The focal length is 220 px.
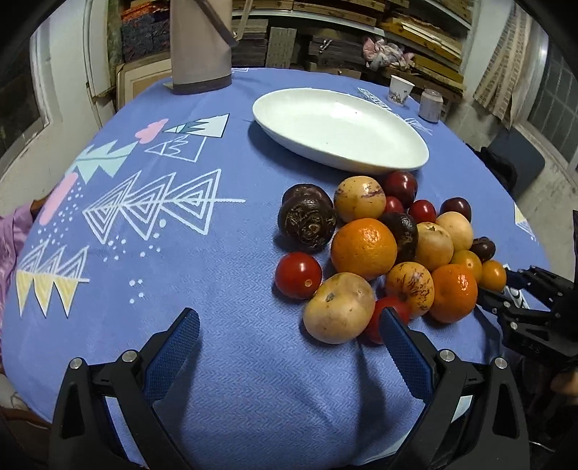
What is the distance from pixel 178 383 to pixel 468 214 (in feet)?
0.994

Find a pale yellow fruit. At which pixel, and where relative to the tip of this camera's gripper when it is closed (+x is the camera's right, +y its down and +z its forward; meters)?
(340,307), offset (0.027, -0.002, -0.017)

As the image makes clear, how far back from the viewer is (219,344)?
0.125 m

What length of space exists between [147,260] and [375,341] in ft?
0.580

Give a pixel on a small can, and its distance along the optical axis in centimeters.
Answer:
(430, 105), 42.5 centimeters

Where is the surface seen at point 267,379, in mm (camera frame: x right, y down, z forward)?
(-13, 79, 115)

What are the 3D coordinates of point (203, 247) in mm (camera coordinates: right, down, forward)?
(-67, 1, 165)

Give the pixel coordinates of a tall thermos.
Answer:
(201,47)

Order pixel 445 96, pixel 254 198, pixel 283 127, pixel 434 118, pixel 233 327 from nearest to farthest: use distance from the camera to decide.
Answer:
1. pixel 233 327
2. pixel 254 198
3. pixel 283 127
4. pixel 434 118
5. pixel 445 96

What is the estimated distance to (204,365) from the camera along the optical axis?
0.378 ft

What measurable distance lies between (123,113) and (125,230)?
0.392 m

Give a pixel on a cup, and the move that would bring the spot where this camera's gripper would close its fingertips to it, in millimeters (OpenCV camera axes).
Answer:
(401, 89), offset (315, -478, 322)

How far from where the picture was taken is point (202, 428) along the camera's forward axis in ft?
0.297

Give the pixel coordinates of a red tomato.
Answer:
(399,306)

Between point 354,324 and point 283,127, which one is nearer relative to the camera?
point 354,324

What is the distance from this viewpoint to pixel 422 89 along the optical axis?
108.5 centimetres

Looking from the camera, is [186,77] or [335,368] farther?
[186,77]

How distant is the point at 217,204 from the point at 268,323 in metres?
0.117

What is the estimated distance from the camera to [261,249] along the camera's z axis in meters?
0.170

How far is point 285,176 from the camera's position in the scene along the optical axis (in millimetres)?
226

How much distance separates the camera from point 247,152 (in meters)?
0.248

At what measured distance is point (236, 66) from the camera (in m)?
1.064

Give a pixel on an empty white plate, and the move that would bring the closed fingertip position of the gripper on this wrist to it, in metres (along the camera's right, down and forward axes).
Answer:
(361, 166), offset (0.071, -0.113, 0.072)
